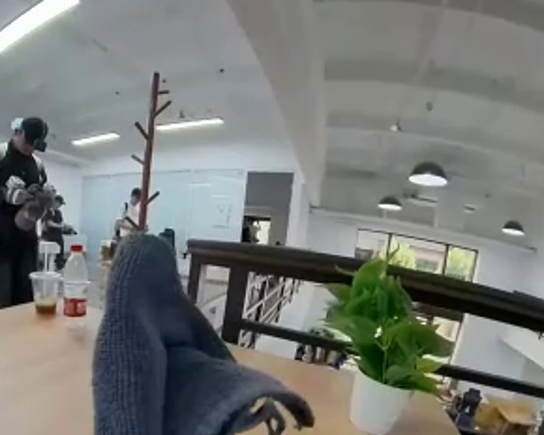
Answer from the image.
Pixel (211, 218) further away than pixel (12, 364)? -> Yes.
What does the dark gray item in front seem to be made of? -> It seems to be made of soft knitted fabric.
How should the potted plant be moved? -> Hold it by the pot and keep it upright, without squeezing the leaves.
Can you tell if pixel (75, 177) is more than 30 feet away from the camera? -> No.
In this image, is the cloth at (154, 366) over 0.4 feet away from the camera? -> No.
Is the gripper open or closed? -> Can't tell; no gripper clearly visible
